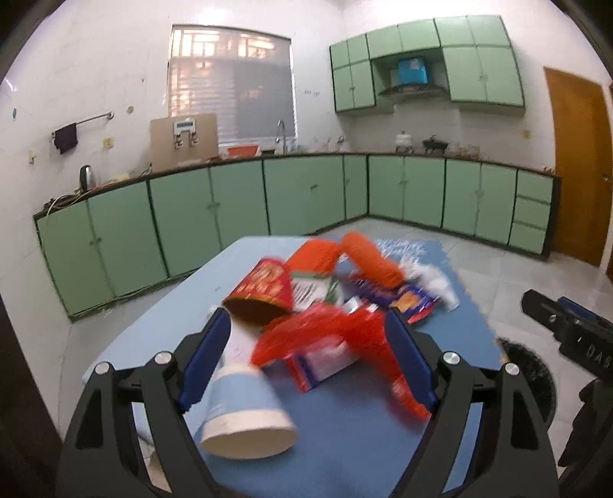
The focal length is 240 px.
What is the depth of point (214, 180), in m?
1.504
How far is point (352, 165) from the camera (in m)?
2.401
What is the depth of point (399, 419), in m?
0.170
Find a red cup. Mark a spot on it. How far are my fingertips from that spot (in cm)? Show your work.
Where the fingertips would meet: pixel (307, 312), depth: about 13.1 cm
Red cup: pixel (263, 298), depth: about 25.2 cm
Ahead = object depth - fingertip depth = 25.2 - 13.1 = 12.1 cm
Right of the fingertips: about -4.9 cm
Down from the fingertips: about 1.6 cm
Straight-line distance = sqrt(ahead^2 + right^2 + down^2) = sqrt(12.1^2 + (-4.9)^2 + 1.6^2) = 13.2 cm
